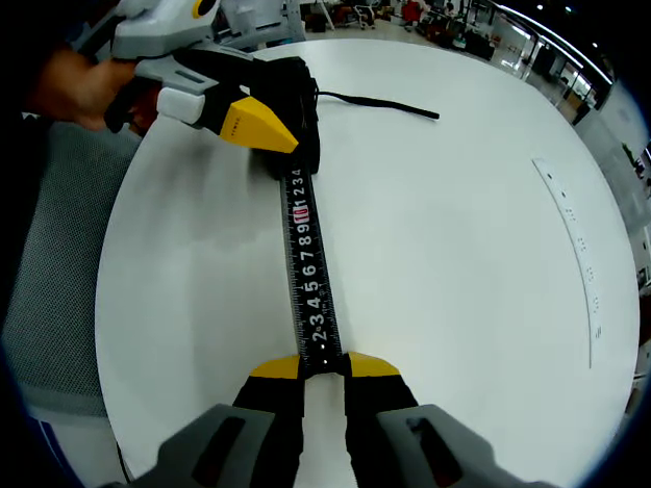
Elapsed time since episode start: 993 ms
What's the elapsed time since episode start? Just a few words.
993 ms

What's the depth of the blade at pixel (x=305, y=264) in this frame?
about 12.3 centimetres

Point (x=475, y=228) and point (x=343, y=397): which of them is farther from the lens?
point (x=475, y=228)

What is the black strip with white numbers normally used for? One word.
Measuring

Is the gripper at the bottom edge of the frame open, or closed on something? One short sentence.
It's closed on something.

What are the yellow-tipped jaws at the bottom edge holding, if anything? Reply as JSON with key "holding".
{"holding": "end of the tape measure blade"}

I want to know how far point (x=251, y=105) is from the camera.
about 11.0 centimetres

How far off is point (x=220, y=280) from whoever took this picture?
about 14.4 centimetres

